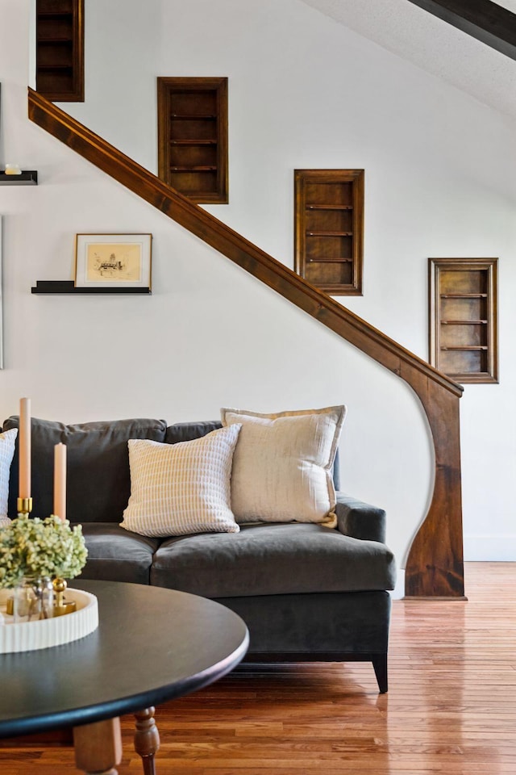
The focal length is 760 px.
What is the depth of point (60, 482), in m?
1.520
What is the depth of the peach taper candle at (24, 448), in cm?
152.7
